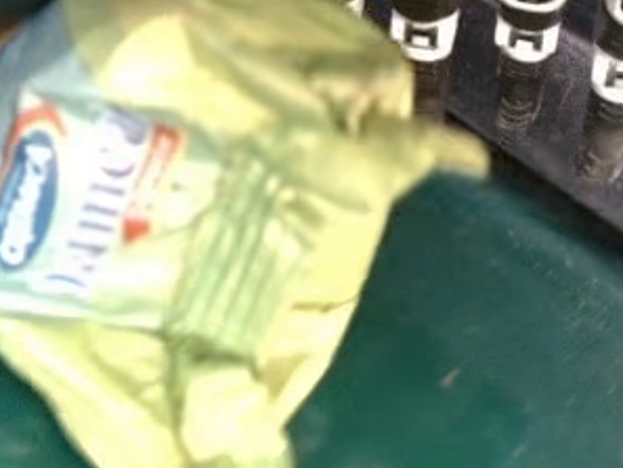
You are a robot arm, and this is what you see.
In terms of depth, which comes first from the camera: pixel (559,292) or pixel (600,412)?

Pixel (600,412)

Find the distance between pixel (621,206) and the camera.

19.3 cm

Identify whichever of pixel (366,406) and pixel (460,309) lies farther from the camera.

Pixel (460,309)

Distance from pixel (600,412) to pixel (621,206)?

7.6 cm

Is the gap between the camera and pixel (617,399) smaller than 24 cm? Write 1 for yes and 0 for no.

1

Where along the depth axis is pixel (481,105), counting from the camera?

21.3 cm

